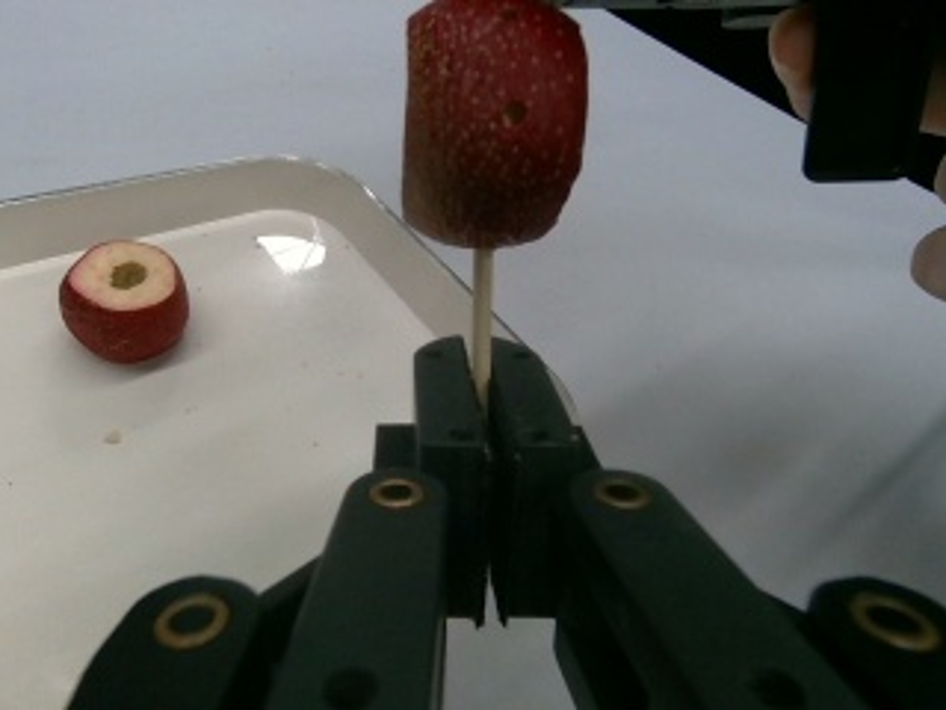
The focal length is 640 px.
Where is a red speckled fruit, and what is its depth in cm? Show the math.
Position in the image: (125, 288)
Opposite edges: (124, 241), (124, 362)
Size in the image = 362 - 241 = 121 px
Physical size ≈ 3.3 cm
Depth = focal length × physical size / size in the image = 640 × 3.3 / 121 = 17.5 cm
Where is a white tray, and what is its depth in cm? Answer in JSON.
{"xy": [57, 480], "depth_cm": 14.4}
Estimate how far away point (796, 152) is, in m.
0.361
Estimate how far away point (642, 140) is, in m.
0.333
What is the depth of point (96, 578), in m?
0.131
